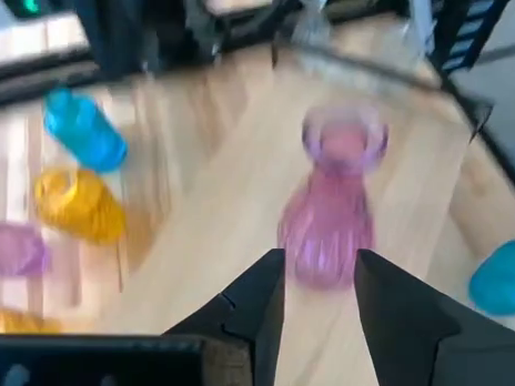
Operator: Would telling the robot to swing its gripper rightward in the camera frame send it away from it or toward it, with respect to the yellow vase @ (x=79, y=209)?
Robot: away from it
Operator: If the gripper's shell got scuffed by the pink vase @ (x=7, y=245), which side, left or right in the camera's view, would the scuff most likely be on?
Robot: left
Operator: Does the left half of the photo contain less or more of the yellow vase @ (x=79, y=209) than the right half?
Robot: more
